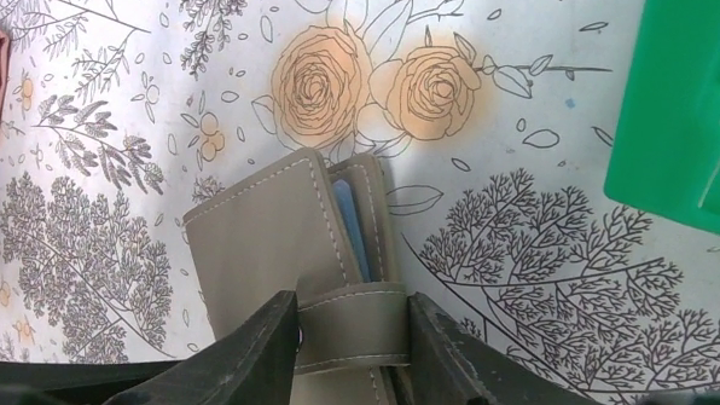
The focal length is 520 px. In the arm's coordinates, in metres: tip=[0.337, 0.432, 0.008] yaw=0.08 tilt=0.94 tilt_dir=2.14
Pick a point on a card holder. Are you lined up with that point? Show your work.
Card holder: at (266, 232)
Where the gripper would land if lowered straight down: (352, 306)
Offset right in the picture ≈ -0.028 m
Offset up in the picture ≈ 0.020 m
Picture right, in the arm's axes = (cos(yaw), sin(yaw)) = (cos(0.08), sin(0.08)) = (0.997, 0.080)
Picture up, in the arm's axes = (-sin(yaw), cos(yaw)) = (-0.080, 0.997)
Move = offset right × picture right + offset up × picture up = -0.028 × (0.997, 0.080) + 0.020 × (-0.080, 0.997) = (-0.030, 0.018) m
Target = tip + move = (0.337, 0.432) + (-0.030, 0.018) = (0.307, 0.450) m
Distance to move = √((-0.030)² + 0.018²) = 0.035 m
Lined up (within 0.02 m)? 0.035 ≥ 0.02, so no
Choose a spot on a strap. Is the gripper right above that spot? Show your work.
Strap: at (355, 317)
Where the gripper would land if lowered straight down: (352, 306)
Offset right in the picture ≈ 0.008 m
Offset up in the picture ≈ -0.001 m
Picture right, in the arm's axes = (cos(yaw), sin(yaw)) = (cos(0.08), sin(0.08)) = (0.997, 0.080)
Picture up, in the arm's axes = (-sin(yaw), cos(yaw)) = (-0.080, 0.997)
Move = offset right × picture right + offset up × picture up = 0.008 × (0.997, 0.080) + (-0.001) × (-0.080, 0.997) = (0.008, 0.000) m
Target = tip + move = (0.337, 0.432) + (0.008, 0.000) = (0.345, 0.432) m
Distance to move = √(0.008² + 0.000²) = 0.008 m
Lined up (within 0.02 m)? 0.008 < 0.02, so yes
